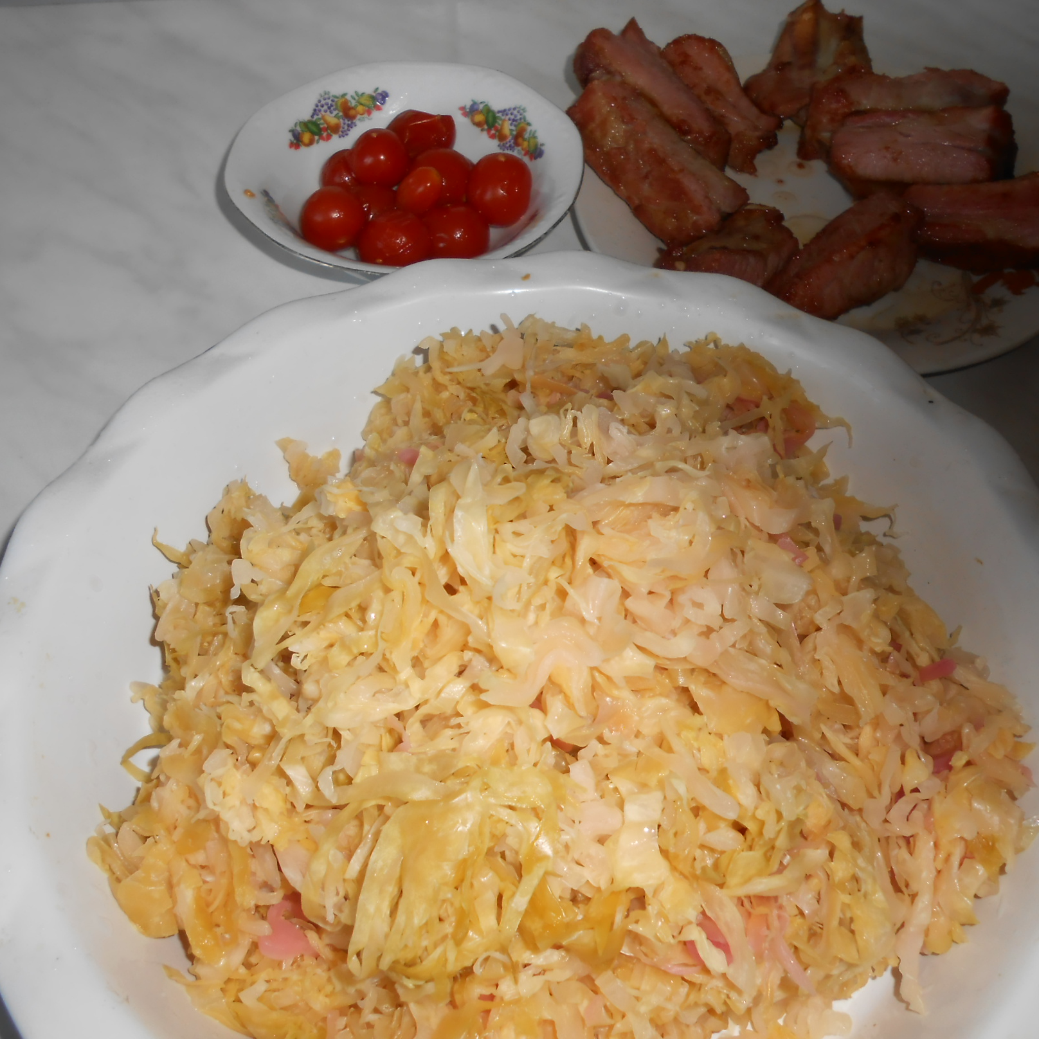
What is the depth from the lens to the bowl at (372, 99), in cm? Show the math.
Opposite edges: (227, 195), (579, 139)
Real span across the line of sight ≈ 16.4 cm
Span in pixels = √((579 − 227)² + (195 − 139)²) = 356 px
Focal length ≈ 1100 px
Depth = focal length × real span / span in pixels = 1100 × 16.4 / 356 = 50.7 cm
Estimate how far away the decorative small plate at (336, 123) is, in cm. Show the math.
Opposite edges: (227, 192), (581, 138)
Real span across the line of sight ≈ 16.4 cm
Span in pixels = √((581 − 227)² + (192 − 138)²) = 358 px
Depth = focal length × real span / span in pixels = 1100 × 16.4 / 358 = 50.4 cm
